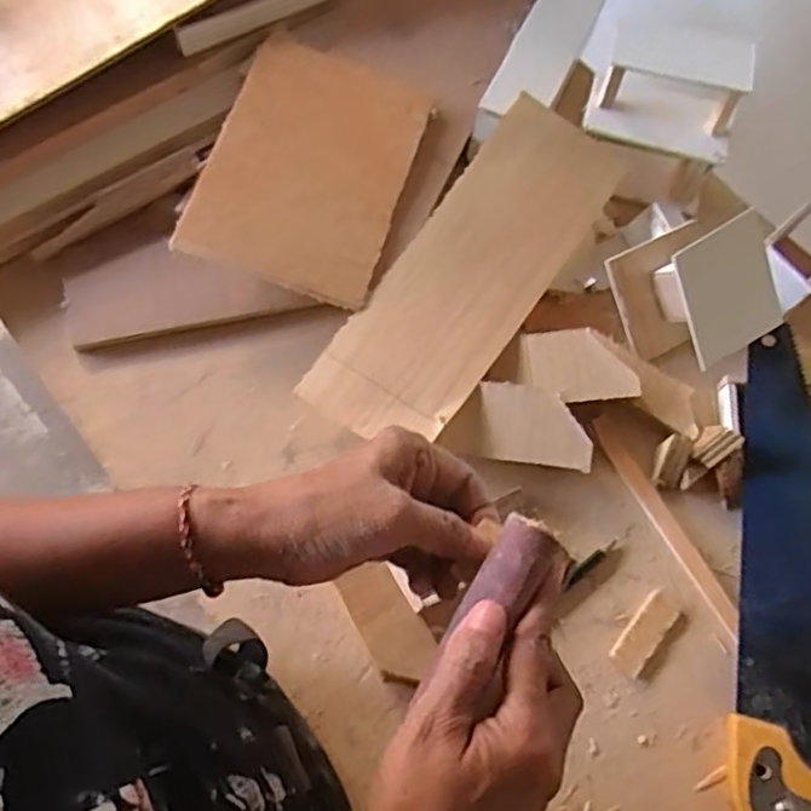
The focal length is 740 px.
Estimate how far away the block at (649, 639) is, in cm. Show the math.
Edge pixels: (669, 598), (619, 670)
Physical size ≈ 5.7 cm
Apparent size = √((669 − 619)² + (670 − 598)²) = 88 px
Distance = focal length × physical size ÷ apparent size = 740 × 5.7 ÷ 88 = 47.9 cm
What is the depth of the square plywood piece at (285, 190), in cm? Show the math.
Edge pixels: (341, 56), (262, 279)
Physical size ≈ 17.4 cm
Apparent size = √((341 − 262)² + (279 − 56)²) = 237 px
Distance = focal length × physical size ÷ apparent size = 740 × 17.4 ÷ 237 = 54.3 cm
